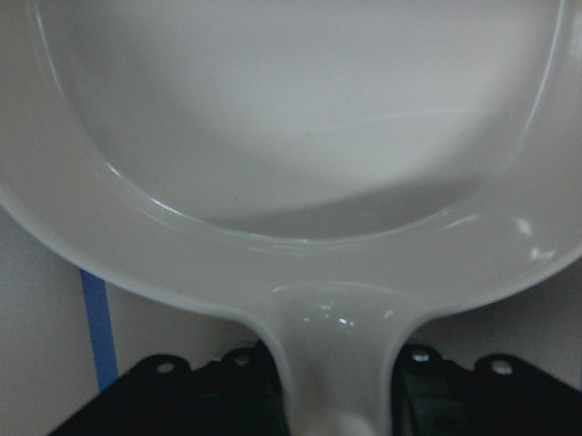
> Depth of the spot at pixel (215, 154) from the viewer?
16.8 centimeters.
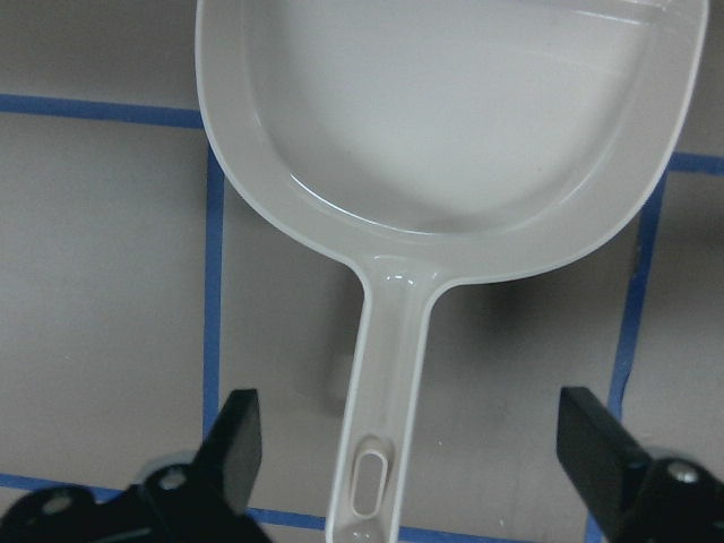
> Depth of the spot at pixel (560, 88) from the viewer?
27.3 centimeters.
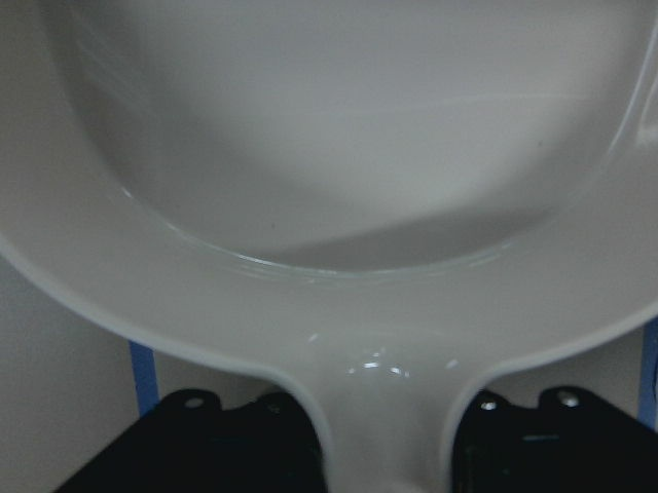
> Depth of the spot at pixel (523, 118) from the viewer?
17.4 centimeters.
